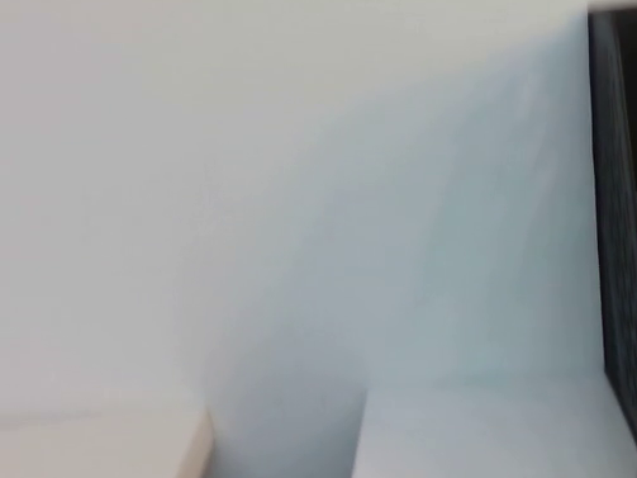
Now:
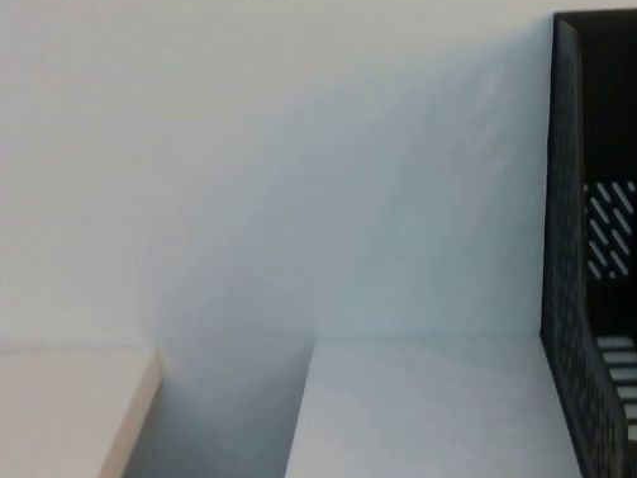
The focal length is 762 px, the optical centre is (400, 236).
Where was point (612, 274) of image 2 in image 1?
out of view
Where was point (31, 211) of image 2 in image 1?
[80, 261]
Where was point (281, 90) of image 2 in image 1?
[320, 123]
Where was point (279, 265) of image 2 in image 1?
[326, 303]
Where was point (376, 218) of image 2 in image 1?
[422, 248]
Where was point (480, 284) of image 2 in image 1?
[535, 313]
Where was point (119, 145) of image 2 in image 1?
[164, 189]
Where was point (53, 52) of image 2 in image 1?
[99, 101]
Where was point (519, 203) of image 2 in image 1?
[569, 223]
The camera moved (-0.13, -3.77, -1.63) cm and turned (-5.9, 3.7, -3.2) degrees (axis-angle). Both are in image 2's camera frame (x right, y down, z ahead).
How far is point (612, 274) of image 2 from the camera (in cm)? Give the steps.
Same point in image 1: out of view, so can't triangulate
Depth by eye ≈ 61.3 cm
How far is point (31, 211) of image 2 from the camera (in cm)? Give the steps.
Same point in image 1: (80, 261)
Lens distortion: small
Corrected for the turn = (80, 261) rotated by (5.9, -3.7, 3.2) degrees = (21, 162)
Shift in y = 162 − 211 = -49 px
Pixels from centre = 162 − 236 = -74 px
Depth = (focal length × move down − pixels from centre × move ahead) / shift = (762 × (-3.77) − (-74) × (-1.63)) / (-49) = (-2872.74 − 120.62) / (-49) = -2993.36 / (-49) = 61.1 cm
